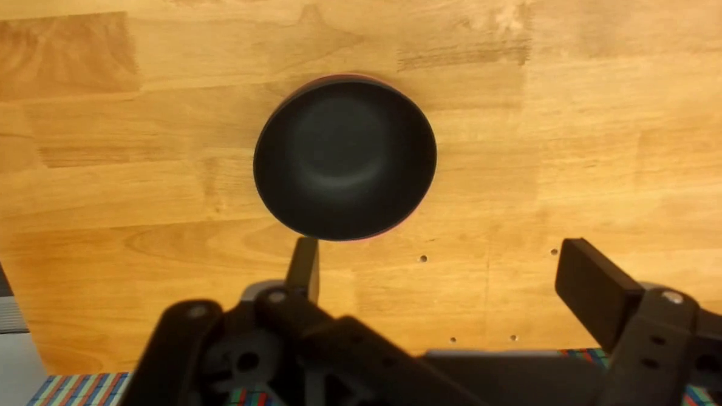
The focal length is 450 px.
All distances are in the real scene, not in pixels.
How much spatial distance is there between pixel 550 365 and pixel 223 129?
457mm

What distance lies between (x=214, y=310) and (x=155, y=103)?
0.438 meters

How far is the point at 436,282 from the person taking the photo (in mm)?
571

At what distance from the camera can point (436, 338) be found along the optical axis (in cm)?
60.3

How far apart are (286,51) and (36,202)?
0.349 meters

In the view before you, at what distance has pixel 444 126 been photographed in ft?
1.623

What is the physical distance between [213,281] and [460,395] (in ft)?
1.759

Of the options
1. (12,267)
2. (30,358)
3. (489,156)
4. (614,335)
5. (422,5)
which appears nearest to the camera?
(614,335)

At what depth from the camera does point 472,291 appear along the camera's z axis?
1.891ft

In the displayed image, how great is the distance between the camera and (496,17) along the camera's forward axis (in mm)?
454

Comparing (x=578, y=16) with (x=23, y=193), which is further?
(x=23, y=193)

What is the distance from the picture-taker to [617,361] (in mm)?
85

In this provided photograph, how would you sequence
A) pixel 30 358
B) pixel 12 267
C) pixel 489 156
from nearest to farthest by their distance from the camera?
pixel 489 156 < pixel 12 267 < pixel 30 358

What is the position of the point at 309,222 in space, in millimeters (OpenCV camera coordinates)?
(-55, 21, 482)

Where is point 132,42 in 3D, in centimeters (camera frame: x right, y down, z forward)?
(-23.5, -16.5, 45.5)

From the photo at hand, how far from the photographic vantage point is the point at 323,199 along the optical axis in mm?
508

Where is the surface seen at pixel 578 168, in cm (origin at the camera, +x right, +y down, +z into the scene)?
(25.0, -4.0, 51.7)

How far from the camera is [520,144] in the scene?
504 mm

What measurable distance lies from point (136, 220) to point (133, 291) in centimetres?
10.2

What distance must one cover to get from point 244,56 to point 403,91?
17.1 cm

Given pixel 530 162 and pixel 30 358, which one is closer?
pixel 530 162

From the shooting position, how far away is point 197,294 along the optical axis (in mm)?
571

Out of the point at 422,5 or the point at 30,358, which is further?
the point at 30,358
